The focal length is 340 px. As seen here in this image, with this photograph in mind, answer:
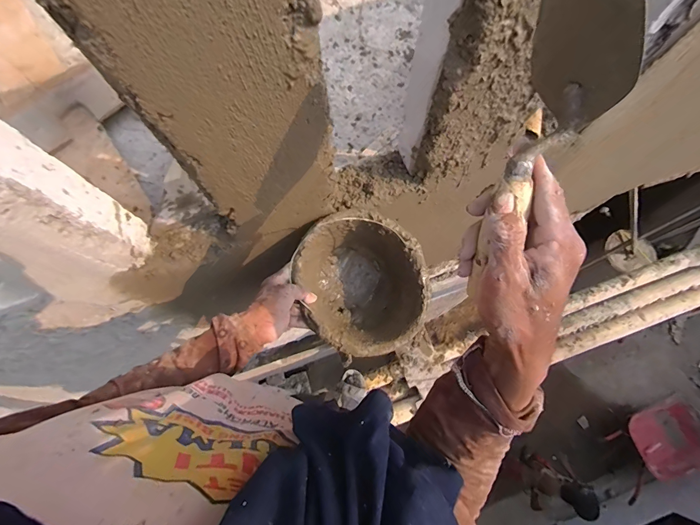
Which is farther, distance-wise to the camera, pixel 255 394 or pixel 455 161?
pixel 455 161

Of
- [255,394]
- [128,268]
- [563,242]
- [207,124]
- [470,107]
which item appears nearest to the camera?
[563,242]

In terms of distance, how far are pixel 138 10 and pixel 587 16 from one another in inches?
12.03

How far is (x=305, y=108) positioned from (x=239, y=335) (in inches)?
12.62

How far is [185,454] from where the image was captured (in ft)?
0.855

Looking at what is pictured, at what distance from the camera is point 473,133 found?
0.541 metres

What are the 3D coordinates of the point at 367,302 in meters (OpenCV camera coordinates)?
(0.040, 0.089, 0.760)

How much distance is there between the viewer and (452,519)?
0.241m

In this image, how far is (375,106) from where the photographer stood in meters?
0.986

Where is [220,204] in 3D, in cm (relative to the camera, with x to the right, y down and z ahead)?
(-18.9, -8.4, 49.4)

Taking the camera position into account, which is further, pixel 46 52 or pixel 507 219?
pixel 46 52

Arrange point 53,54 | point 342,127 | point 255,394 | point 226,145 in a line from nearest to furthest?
1. point 226,145
2. point 255,394
3. point 342,127
4. point 53,54

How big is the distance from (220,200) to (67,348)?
2.498 ft

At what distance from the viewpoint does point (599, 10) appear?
0.689ft

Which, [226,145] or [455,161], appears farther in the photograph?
[455,161]

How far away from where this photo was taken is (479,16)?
0.348 metres

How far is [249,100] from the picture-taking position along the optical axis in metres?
0.344

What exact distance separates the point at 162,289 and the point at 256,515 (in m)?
0.605

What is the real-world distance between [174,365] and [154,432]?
20.3cm

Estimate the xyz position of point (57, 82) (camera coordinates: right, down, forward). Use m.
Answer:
(-0.821, -0.505, 0.954)

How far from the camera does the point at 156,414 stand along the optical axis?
29.5 centimetres

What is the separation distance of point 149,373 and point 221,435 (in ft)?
0.643

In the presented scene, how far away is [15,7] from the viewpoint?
3.512ft
